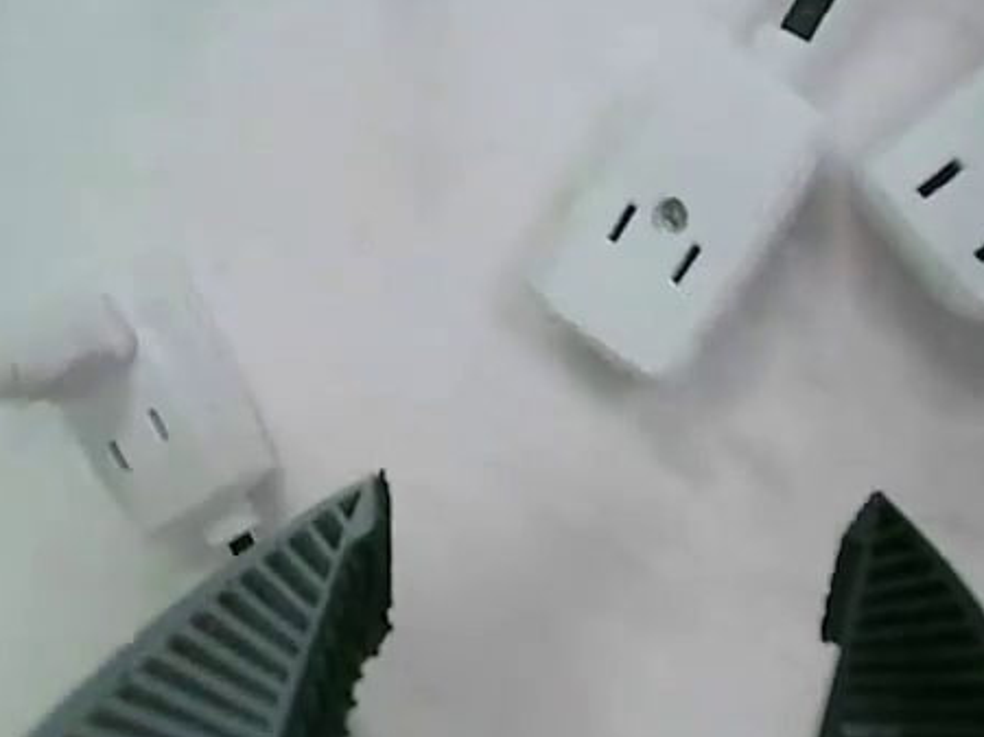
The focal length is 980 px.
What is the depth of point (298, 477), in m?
0.21
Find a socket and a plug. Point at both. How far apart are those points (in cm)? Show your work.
Socket: pixel (169, 431), depth ≈ 19.2 cm
Plug: pixel (654, 246), depth ≈ 16.2 cm
Difference across the image ≈ 9.4 cm
Depth difference = 19.2 − 16.2 = 3.0 cm
Total distance = √(difference across the image² + depth difference²) = √(9.4² + 3.0²) = 9.9 cm
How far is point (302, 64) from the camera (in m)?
0.20
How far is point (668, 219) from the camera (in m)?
0.16
